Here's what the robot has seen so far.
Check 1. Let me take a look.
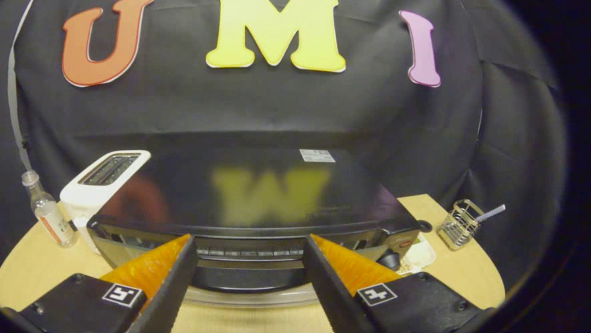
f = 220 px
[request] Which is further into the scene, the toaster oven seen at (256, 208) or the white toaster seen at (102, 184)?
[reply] the white toaster
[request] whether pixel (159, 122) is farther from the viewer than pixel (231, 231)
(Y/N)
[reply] Y
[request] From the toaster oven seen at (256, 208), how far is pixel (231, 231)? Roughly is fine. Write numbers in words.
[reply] four centimetres
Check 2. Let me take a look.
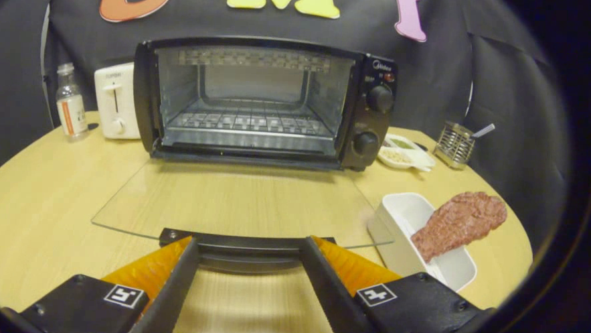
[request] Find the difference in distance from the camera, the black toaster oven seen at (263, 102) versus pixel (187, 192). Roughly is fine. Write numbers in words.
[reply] twenty-two centimetres
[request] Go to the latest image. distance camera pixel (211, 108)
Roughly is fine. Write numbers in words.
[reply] thirty-nine centimetres
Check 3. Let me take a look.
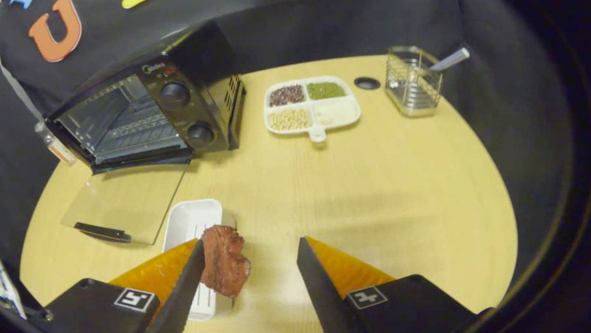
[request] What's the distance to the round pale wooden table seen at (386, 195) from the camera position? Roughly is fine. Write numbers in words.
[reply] twenty-six centimetres
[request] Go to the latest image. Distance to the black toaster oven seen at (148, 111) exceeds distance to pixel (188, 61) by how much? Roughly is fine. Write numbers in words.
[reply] seventeen centimetres
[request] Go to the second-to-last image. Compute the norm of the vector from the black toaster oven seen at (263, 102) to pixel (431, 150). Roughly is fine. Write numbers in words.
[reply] forty-nine centimetres
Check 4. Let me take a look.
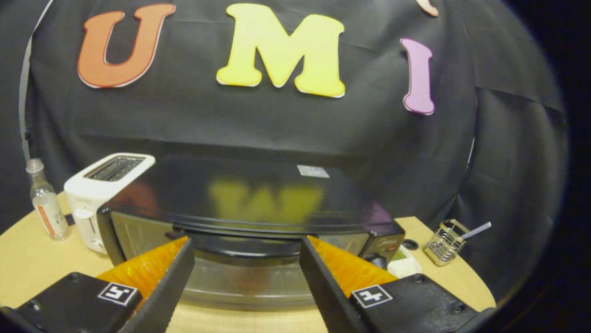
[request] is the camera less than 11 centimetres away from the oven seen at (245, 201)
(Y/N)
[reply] N
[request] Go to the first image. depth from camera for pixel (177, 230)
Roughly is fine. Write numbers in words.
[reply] fifteen centimetres
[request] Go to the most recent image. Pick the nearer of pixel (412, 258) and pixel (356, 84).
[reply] pixel (412, 258)
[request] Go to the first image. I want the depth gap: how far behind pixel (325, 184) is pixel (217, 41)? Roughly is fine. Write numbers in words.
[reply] fifteen centimetres
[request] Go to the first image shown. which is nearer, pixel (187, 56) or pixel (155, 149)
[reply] pixel (187, 56)
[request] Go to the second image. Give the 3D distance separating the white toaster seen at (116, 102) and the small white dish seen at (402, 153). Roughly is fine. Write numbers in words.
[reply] fifty-eight centimetres
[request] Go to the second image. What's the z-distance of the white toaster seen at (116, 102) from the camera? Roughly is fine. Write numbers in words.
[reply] twenty-seven centimetres
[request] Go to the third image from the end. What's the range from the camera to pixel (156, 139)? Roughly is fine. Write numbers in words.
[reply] twenty-five centimetres
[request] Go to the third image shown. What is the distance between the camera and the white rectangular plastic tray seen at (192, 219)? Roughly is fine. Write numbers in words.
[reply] twenty-four centimetres
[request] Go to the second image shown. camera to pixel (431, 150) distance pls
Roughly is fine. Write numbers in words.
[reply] fifty-three centimetres
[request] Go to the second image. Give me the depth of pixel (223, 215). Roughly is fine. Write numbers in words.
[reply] twenty-two centimetres
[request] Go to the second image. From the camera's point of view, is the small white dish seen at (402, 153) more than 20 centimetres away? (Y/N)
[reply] Y
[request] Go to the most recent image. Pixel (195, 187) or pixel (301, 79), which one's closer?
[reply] pixel (195, 187)
